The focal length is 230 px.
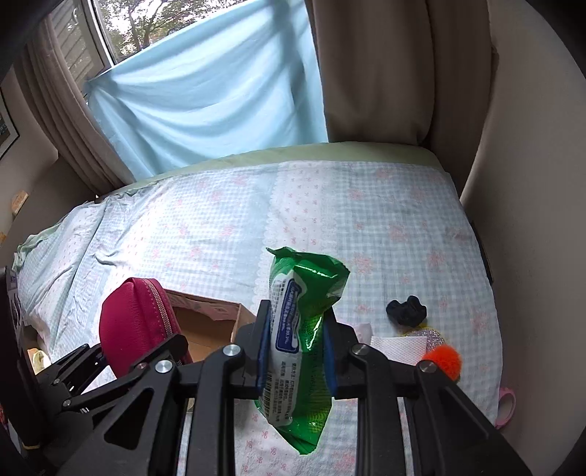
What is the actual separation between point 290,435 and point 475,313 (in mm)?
450

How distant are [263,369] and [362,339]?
349 millimetres

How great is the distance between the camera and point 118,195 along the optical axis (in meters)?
0.904

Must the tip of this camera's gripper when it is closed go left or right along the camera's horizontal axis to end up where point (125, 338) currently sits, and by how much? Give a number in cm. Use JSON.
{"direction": "left", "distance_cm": 12.7}

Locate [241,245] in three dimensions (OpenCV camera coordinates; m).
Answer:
(-0.134, -0.013, 0.557)

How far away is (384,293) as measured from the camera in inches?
16.46

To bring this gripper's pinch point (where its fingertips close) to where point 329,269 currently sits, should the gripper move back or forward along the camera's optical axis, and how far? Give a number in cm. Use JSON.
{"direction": "back", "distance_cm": 2.3}

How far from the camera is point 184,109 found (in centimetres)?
82.6

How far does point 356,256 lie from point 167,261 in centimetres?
51.9

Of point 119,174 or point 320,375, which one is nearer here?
point 320,375

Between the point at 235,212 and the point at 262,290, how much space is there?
265 mm

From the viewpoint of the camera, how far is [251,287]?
491 mm

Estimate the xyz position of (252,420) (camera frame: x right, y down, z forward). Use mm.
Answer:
(-79, 318, 328)

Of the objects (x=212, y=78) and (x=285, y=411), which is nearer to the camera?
(x=285, y=411)

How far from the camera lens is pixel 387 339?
1.199 ft

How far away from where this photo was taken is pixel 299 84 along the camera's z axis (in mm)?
731

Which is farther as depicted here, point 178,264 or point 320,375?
point 178,264

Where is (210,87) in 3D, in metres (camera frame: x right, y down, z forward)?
(-0.369, -0.716, 0.741)

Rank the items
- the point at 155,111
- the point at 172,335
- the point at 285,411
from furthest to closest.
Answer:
1. the point at 155,111
2. the point at 172,335
3. the point at 285,411

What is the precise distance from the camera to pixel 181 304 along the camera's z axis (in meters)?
0.453

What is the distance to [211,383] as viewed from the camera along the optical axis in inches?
2.28

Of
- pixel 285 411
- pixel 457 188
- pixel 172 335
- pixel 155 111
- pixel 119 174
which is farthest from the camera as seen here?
pixel 119 174

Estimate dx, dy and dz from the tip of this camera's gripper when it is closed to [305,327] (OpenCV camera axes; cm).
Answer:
(0.4, -0.1, -3.0)

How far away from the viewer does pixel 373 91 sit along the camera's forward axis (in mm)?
530

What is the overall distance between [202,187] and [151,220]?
23.9 cm

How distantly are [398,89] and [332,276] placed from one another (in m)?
0.694

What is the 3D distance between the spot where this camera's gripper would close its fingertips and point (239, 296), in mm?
383
